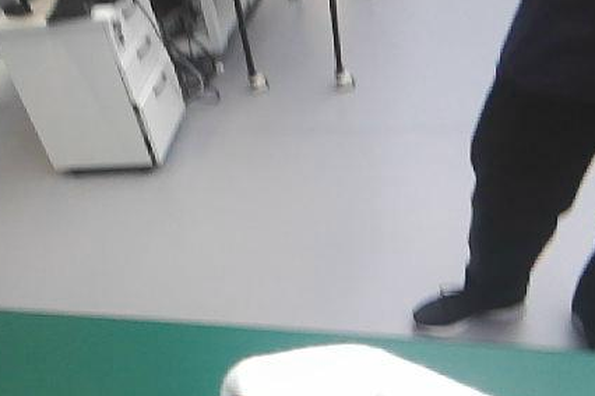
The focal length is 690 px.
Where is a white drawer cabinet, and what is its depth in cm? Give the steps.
Position in the image: (95, 81)
Edge pixels: (69, 20), (129, 169)
Size in the image = sqrt((129 - 69)^2 + (169 - 20)^2) = 161 px
Real size: about 55.4 cm
Distance = focal length * real size / size in the image = 690 * 55.4 / 161 = 237.4 cm
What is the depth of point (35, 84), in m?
2.29
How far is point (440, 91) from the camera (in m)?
2.55
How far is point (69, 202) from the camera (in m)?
2.40
